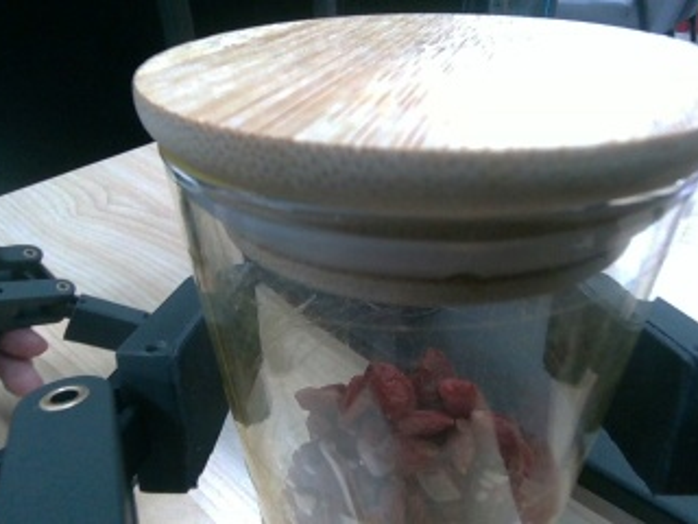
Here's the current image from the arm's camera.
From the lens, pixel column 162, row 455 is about 7.2 centimeters away.
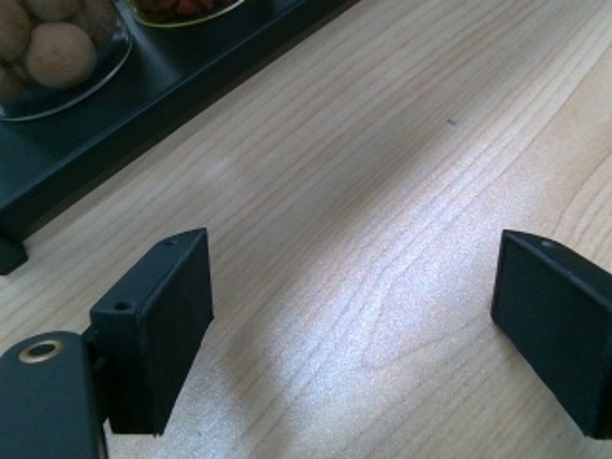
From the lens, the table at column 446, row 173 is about 18.3 centimeters away.
